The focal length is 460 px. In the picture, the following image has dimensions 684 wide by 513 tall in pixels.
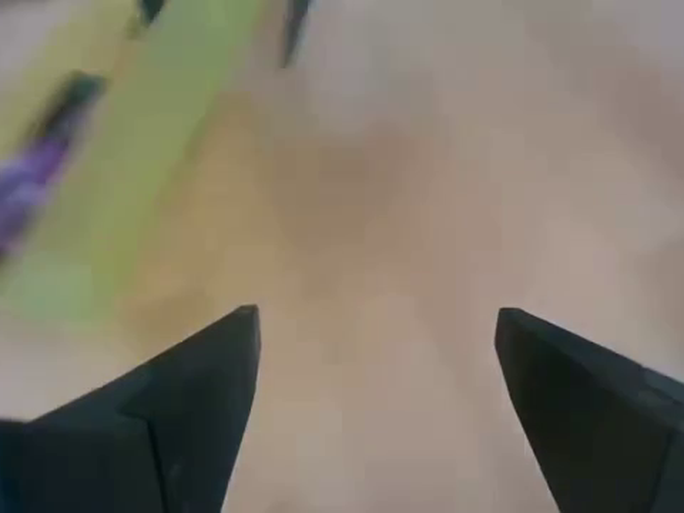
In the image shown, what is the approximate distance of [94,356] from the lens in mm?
229

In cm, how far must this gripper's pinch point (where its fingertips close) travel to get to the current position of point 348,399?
10.3

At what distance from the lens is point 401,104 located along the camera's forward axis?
0.288 meters

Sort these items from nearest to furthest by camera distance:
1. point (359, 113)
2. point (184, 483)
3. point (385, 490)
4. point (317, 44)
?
point (184, 483) < point (385, 490) < point (359, 113) < point (317, 44)

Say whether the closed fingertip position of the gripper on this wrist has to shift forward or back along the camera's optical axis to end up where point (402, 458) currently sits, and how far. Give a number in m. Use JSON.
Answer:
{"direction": "forward", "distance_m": 0.079}

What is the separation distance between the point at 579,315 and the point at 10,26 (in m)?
0.508

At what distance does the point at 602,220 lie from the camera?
0.229 metres

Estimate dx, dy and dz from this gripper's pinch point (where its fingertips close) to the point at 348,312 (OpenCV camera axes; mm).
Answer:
(-7, 9, 114)

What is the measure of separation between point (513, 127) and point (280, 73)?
0.160 m

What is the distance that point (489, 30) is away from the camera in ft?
1.020

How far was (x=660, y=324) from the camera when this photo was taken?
7.87 inches

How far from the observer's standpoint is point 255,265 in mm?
244

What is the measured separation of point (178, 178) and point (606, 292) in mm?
239

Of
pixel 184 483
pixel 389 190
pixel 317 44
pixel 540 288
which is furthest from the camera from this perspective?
pixel 317 44

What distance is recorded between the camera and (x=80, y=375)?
225mm

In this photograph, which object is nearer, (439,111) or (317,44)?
(439,111)

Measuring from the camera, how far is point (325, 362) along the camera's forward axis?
0.697 ft

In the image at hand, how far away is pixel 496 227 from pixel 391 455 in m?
0.122

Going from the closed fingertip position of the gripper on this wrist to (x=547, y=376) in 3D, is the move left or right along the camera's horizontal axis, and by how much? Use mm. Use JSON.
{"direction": "right", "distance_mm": 28}

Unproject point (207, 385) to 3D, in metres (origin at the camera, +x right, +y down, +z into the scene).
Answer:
(-0.022, 0.021, 0.074)

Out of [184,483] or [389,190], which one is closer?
[184,483]

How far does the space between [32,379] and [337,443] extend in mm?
156

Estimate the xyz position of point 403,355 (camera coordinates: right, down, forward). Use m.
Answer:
(0.028, 0.044, 0.209)

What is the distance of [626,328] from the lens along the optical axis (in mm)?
201

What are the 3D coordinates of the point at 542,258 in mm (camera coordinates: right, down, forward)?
(97, 1, 223)

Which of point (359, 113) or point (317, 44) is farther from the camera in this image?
point (317, 44)

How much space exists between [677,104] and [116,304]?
0.327 metres
